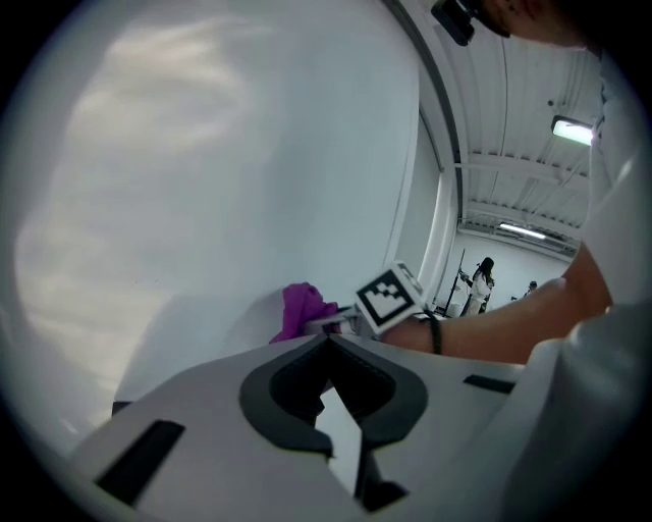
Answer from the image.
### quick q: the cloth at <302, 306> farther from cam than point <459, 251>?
No

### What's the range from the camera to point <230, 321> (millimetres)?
Approx. 245 millimetres

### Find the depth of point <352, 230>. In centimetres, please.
Approx. 41.2 centimetres

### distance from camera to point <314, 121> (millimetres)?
Approx. 254 millimetres

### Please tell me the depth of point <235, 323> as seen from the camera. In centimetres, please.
Approx. 25.2 centimetres

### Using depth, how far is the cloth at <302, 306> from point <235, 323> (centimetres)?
Approx. 13.4 centimetres

